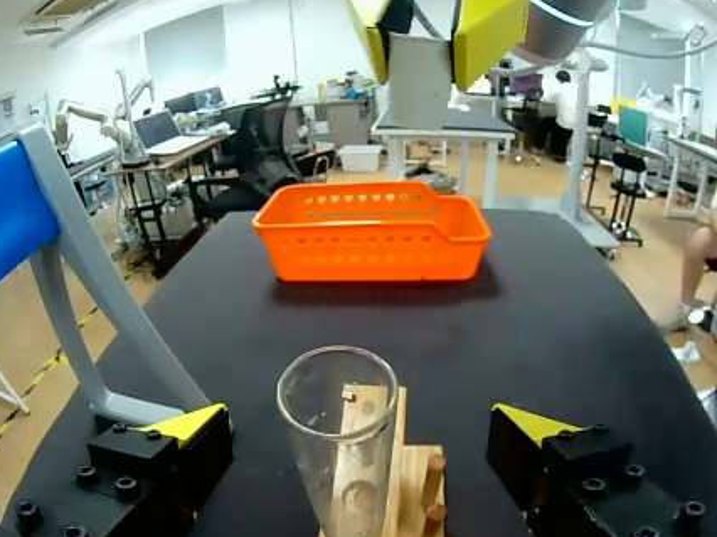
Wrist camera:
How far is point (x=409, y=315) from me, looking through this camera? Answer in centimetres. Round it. ~40 centimetres
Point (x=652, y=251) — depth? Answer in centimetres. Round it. ~198 centimetres
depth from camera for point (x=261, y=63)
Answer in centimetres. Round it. ~461 centimetres
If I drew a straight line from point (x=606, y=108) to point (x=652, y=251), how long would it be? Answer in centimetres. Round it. ~299 centimetres
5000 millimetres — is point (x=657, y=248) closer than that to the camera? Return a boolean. true
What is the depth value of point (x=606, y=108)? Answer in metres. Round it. ~3.70 metres
